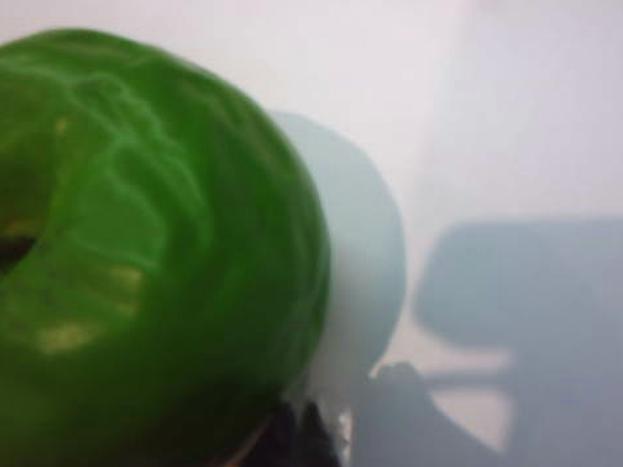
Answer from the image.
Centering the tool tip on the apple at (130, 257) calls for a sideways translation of 20 mm to the left.
